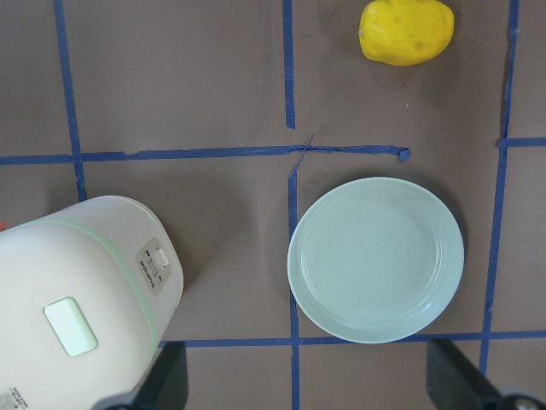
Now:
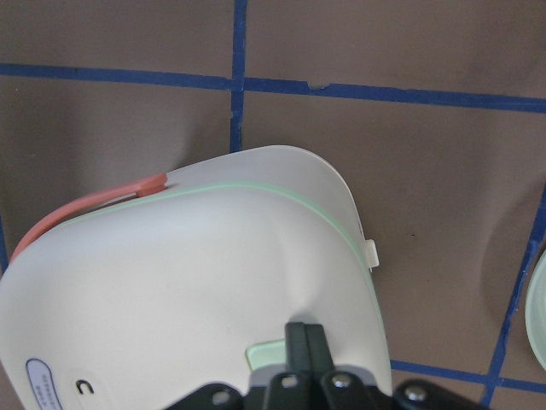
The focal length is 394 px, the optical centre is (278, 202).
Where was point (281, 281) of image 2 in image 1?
[59, 268]
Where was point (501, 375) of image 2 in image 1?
[300, 335]
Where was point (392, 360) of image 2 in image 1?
[221, 339]
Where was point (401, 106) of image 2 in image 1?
[187, 160]
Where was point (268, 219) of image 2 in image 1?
[50, 237]
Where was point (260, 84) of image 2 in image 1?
[92, 156]
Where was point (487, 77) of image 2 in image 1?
[234, 137]
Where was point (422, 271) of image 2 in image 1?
[228, 269]
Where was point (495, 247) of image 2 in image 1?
[269, 244]
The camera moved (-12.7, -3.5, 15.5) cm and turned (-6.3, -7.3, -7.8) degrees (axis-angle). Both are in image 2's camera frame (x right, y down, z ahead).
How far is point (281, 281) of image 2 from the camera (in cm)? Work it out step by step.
In image 1: (59, 268)
Lens distortion: small
Without the rotation = (59, 268) rotated by (6.3, 7.3, 7.8) degrees = (119, 197)
Parallax in x = 119 - 281 = -162 px
Pixels from centre = 119 - 278 = -159 px
Depth = (focal length × move right - pixels from centre × move ahead) / parallax = (394 × (-12.7) - (-159) × 15.5) / (-162) = (-5003.8 - (-2464.5)) / (-162) = -2539.3 / (-162) = 15.7 cm
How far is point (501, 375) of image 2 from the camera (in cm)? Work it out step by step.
In image 1: (300, 335)
Lens distortion: small
Without the rotation = (300, 335) rotated by (6.3, 7.3, 7.8) degrees = (334, 295)
Parallax in x = 334 - 501 = -167 px
Pixels from centre = 334 - 278 = 56 px
Depth = (focal length × move right - pixels from centre × move ahead) / parallax = (394 × (-12.7) - 56 × 15.5) / (-167) = (-5003.8 - 868) / (-167) = -5871.8 / (-167) = 35.2 cm
